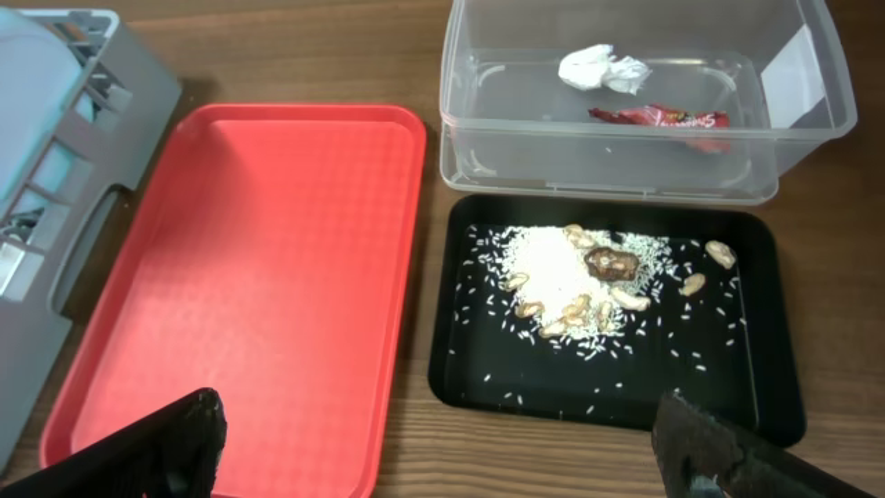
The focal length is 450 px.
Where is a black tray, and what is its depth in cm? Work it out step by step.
Location: (744, 388)
Opposite edges: (439, 291), (787, 332)
Apparent span = √((787 − 439)² + (332 − 291)²) = 350 px
Real span ≈ 26.9 cm
Depth = focal length × real span / apparent span = 450 × 26.9 / 350 = 34.6 cm
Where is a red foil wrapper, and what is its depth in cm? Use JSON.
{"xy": [653, 115], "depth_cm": 44.6}
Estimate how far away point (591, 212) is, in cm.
40.4
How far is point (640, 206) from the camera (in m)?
0.390
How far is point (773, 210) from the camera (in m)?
0.414
